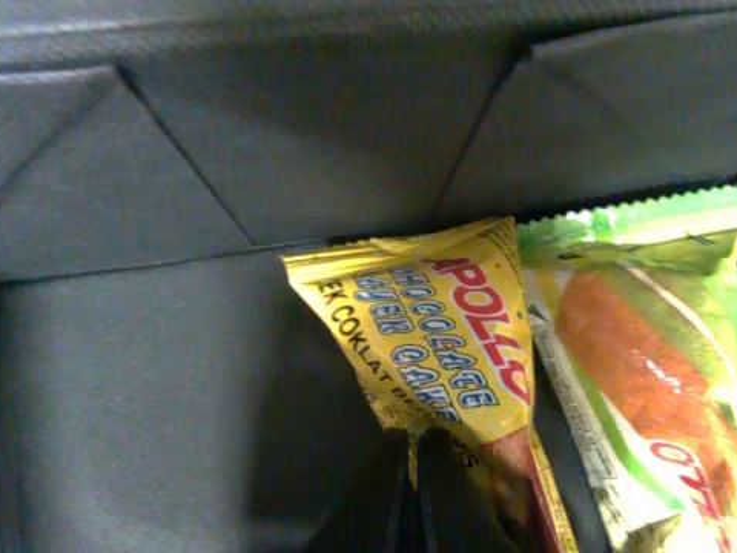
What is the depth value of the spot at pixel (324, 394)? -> The depth is 12.0 cm.
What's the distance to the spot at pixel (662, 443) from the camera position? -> Maybe 8.8 cm.
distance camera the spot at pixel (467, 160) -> Around 8.0 cm.
